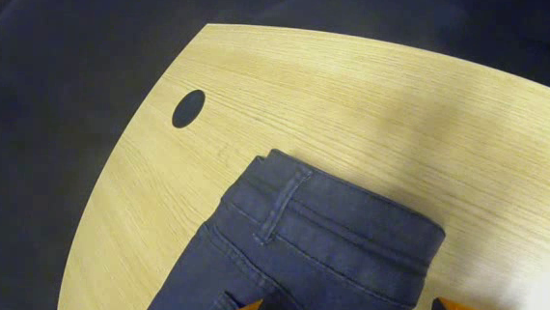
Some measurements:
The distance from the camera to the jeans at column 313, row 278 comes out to 18 centimeters.
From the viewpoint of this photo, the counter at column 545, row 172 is 13 centimeters away.
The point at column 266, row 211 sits 23 centimeters from the camera.
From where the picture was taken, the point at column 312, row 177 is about 22 centimeters away.
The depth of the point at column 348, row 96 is 25 centimeters.
